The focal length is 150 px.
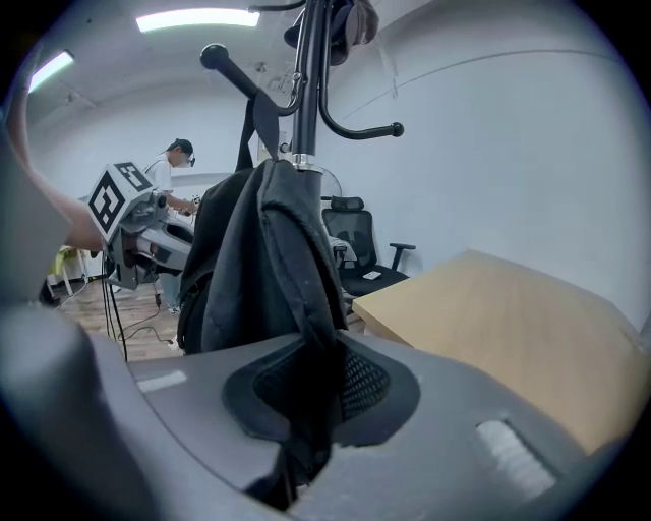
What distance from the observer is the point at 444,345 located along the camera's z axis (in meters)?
0.183

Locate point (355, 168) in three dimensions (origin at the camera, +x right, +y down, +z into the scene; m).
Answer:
(0.325, -0.965, 1.560)

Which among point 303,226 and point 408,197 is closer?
point 303,226

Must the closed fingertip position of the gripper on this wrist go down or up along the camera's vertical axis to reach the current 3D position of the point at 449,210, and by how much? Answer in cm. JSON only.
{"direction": "up", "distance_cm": 35.8}

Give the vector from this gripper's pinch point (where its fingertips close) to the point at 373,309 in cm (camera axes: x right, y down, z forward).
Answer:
(9.6, 4.9, 16.5)

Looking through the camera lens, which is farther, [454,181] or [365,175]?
[365,175]

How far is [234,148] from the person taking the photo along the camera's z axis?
1802 millimetres

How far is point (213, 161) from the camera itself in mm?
1720

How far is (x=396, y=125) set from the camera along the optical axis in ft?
0.567

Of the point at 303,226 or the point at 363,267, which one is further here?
the point at 363,267

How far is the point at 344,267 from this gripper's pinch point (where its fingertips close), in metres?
1.170

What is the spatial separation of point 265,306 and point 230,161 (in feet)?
8.660

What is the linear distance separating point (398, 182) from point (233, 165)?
2.238m

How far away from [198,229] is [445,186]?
1.266m

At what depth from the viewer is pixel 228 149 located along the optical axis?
1764mm

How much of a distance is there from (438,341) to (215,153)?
2831 mm

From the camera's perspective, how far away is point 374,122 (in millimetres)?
1205

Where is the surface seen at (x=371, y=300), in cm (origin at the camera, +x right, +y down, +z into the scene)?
(9.2, 9.2, 29.8)

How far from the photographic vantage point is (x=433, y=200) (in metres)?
0.939

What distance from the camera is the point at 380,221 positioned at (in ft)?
4.577

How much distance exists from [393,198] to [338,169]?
3.089 ft

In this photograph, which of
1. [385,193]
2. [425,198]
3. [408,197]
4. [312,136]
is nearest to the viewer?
[312,136]

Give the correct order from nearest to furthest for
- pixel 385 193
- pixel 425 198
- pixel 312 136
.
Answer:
pixel 312 136 → pixel 425 198 → pixel 385 193

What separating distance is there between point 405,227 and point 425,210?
0.223 meters

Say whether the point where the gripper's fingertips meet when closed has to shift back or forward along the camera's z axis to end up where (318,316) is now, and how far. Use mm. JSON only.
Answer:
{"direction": "back", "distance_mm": 20}

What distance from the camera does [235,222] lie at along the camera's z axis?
0.103 meters

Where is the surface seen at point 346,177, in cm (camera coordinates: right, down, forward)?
(24.0, -92.8, 171.3)
